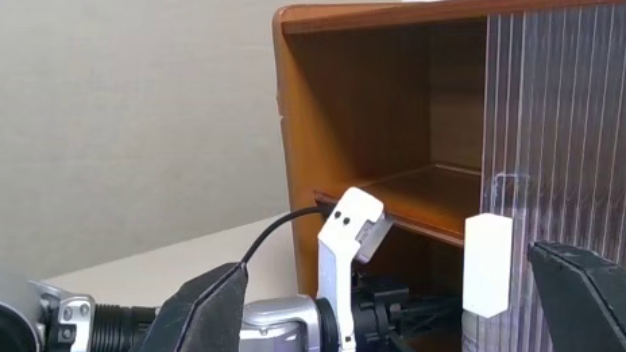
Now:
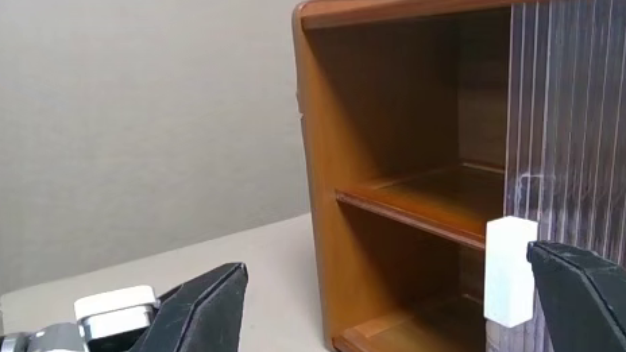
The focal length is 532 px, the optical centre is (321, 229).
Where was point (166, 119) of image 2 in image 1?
[134, 121]
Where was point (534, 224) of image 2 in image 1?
[510, 220]
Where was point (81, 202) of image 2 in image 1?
[46, 205]
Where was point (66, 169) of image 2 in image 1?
[30, 171]
